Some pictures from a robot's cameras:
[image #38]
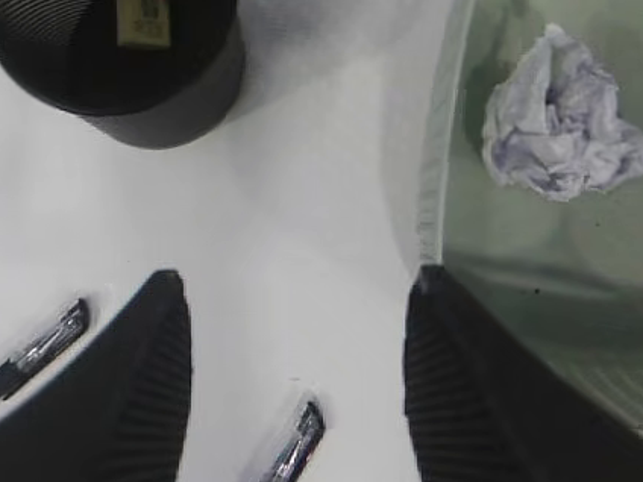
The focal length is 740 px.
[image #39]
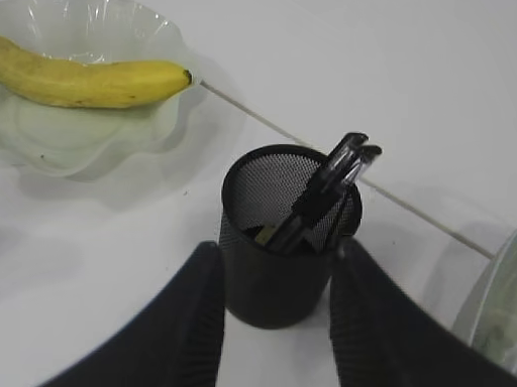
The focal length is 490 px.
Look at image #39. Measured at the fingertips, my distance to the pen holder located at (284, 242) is 20 cm.
